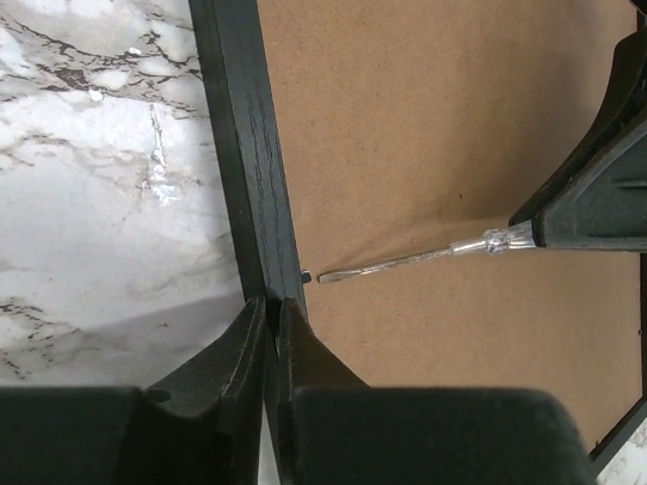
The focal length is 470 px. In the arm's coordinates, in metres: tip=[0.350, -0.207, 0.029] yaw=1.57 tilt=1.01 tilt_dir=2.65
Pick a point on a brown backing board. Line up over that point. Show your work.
Brown backing board: at (438, 83)
Going straight down, the gripper lands at: (251, 303)
Error right in the image: about 0.089 m
Error up in the image: about 0.090 m
Image right, in the arm's axes = (cos(yaw), sin(yaw)) = (cos(1.57), sin(1.57)) = (0.001, 1.000)
Image up, in the arm's axes = (-sin(yaw), cos(yaw)) = (-1.000, 0.001)
Move = error right * image right + error up * image up = 0.089 * (0.001, 1.000) + 0.090 * (-1.000, 0.001) = (-0.090, 0.089) m
New position = tip + move = (0.350, -0.207) + (-0.090, 0.089) = (0.260, -0.118) m
Length of the move = sqrt((-0.090)^2 + 0.089^2) = 0.127 m
Lined up before the move (within 0.02 m)? 0.127 >= 0.02, so no
